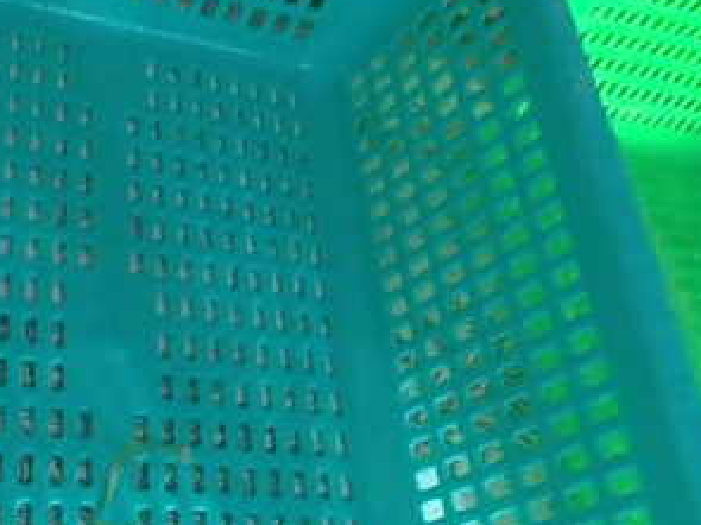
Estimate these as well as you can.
distance from camera to the surface at [381, 352]? Use a full sentence.
The camera is separated from the surface at [381, 352] by 34.4cm.
Relative to the camera, is the surface at [153, 46] nearer than the surface at [146, 395]? Answer yes or no.
No.
What's the z-distance of the surface at [188, 231] from the camera? Use a full sentence.
The surface at [188, 231] sits 33.2cm from the camera.
Tell me the depth offset from the surface at [507, 293] to the surface at [310, 276]. Use a full sentence.
The distance from the camera to the surface at [310, 276] exceeds that to the surface at [507, 293] by 4.6cm.
Say how far the surface at [507, 293] is from the surface at [310, 276]. Use a full sentence.
distance from the surface at [507, 293] to the surface at [310, 276] is roughly 7.9cm
Determine whether the surface at [381, 416] is located at a distance greater than 51cm from the camera. Answer yes or no.
No.
